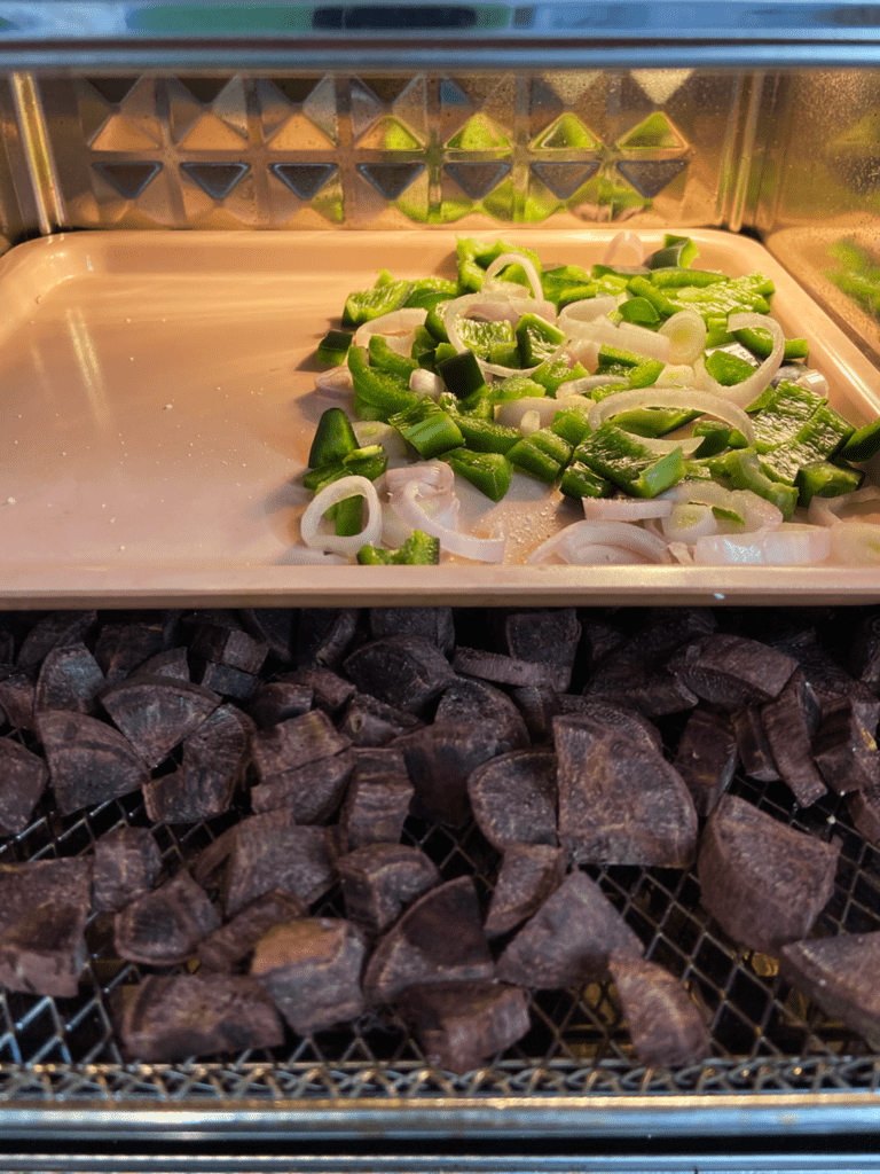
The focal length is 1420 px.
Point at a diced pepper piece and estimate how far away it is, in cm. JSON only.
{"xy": [629, 461], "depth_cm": 44.1}
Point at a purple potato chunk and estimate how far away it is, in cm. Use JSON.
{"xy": [763, 876], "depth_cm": 34.7}
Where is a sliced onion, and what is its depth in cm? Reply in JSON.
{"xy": [673, 400], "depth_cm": 46.3}
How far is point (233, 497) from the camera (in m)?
0.440
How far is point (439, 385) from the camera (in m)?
0.487
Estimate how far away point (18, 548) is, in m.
0.418
